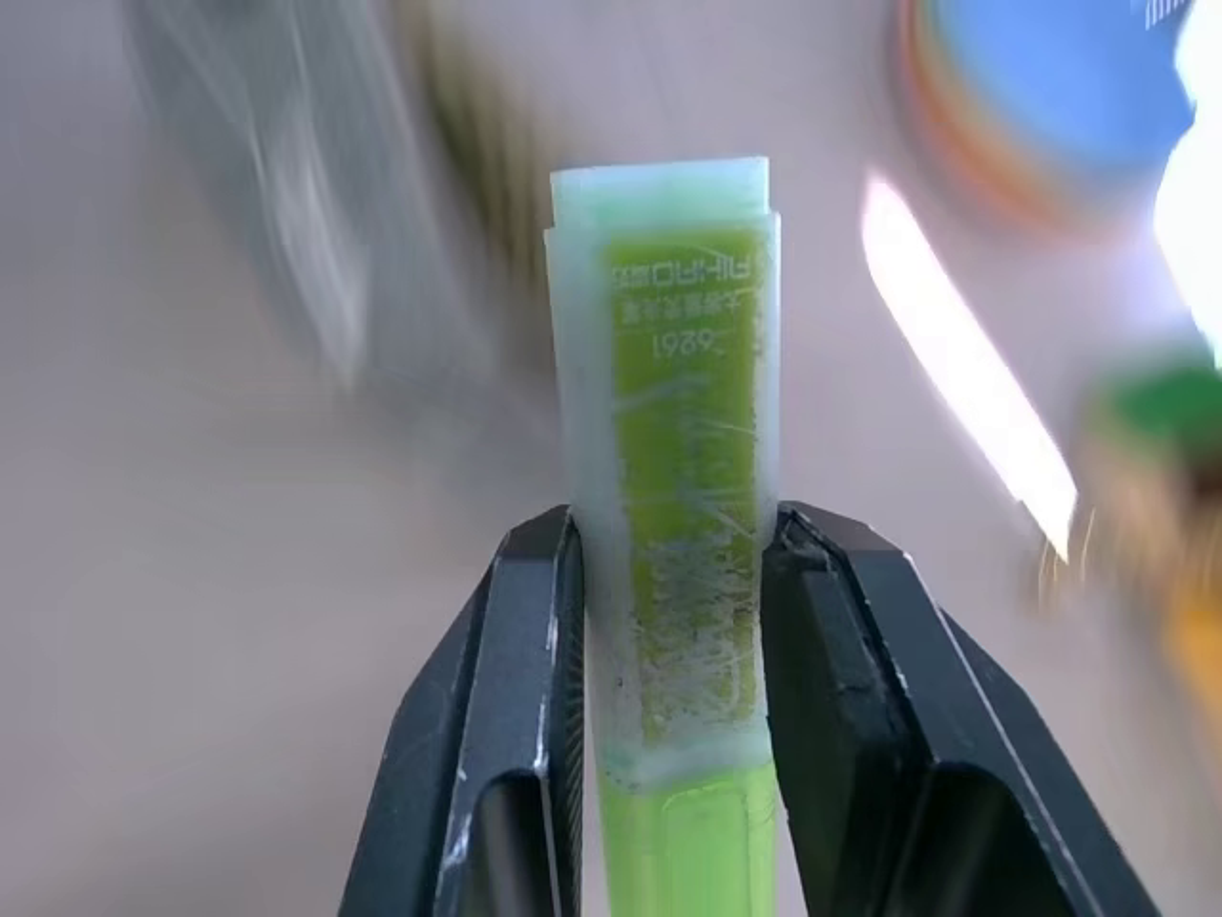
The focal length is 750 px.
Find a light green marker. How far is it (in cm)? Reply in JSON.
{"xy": [663, 262], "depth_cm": 8.2}
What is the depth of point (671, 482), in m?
0.088
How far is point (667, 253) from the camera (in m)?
0.082
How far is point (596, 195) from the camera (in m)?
0.081
